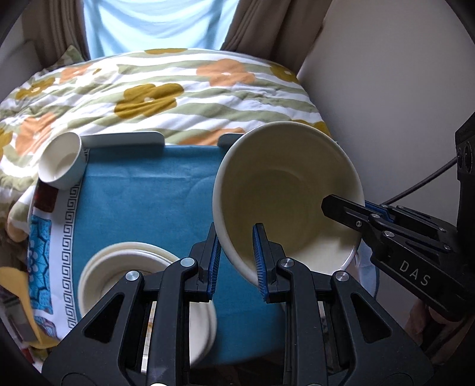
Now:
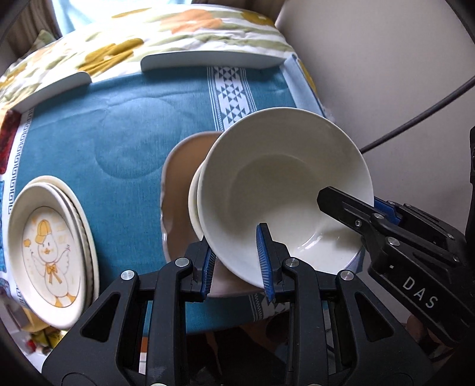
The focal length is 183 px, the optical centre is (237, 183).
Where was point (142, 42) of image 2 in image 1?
[182, 89]
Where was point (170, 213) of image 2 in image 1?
hidden
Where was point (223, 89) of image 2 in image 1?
hidden
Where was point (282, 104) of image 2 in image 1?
hidden
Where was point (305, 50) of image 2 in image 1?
[325, 107]
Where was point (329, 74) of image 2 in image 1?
[347, 134]
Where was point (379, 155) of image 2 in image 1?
hidden
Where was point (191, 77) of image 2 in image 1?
hidden
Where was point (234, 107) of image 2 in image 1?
hidden
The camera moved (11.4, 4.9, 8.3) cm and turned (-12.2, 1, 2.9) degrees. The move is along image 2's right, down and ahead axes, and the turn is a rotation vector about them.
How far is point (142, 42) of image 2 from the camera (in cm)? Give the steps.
Same point in image 1: (182, 89)
Lens distortion: too large to triangulate
Depth ≈ 48.4 cm
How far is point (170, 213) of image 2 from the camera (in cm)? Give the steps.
Same point in image 1: hidden, so can't triangulate
Depth ≈ 13.9 cm
